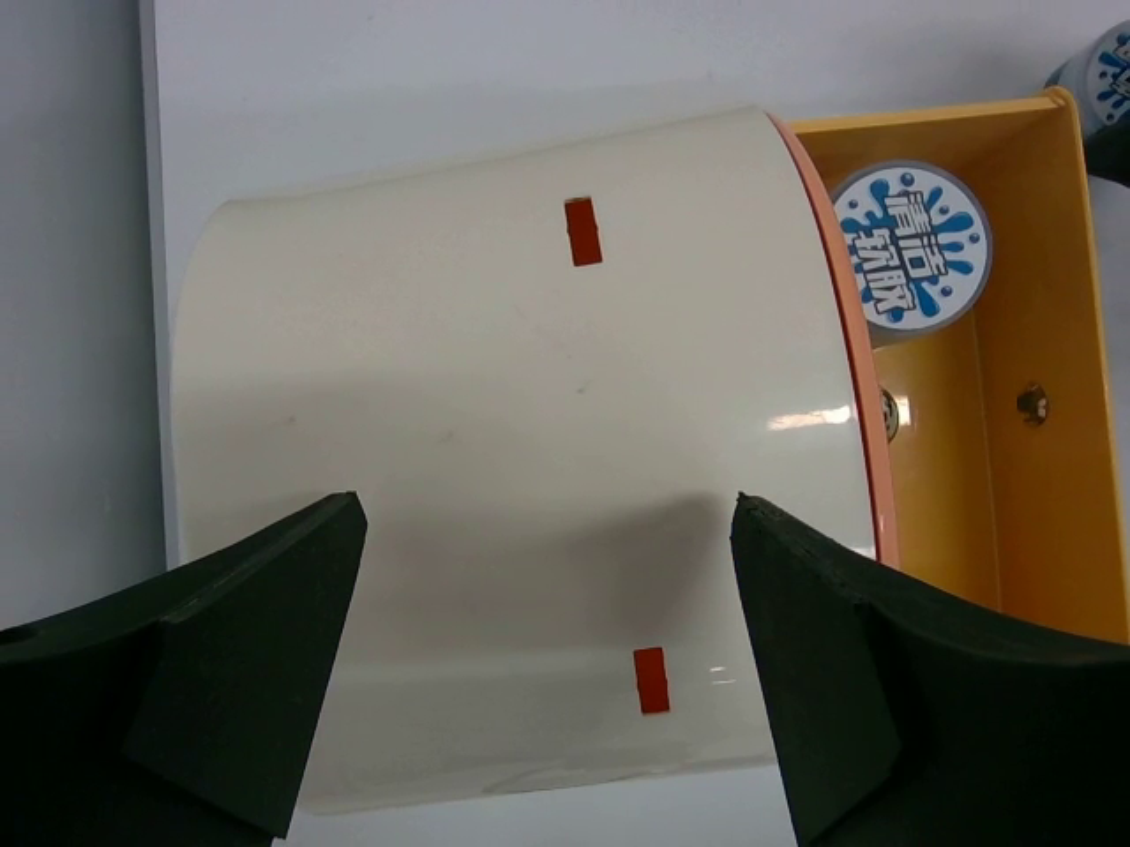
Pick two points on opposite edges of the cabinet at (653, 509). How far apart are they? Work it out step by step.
True span ~ 17.8 cm
Endpoints: (606, 136), (686, 771)
Span in pixels = sqrt((686 - 606)**2 + (771 - 136)**2) = 640 px
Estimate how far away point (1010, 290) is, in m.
0.280
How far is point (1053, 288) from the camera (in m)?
0.256
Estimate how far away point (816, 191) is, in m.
0.172
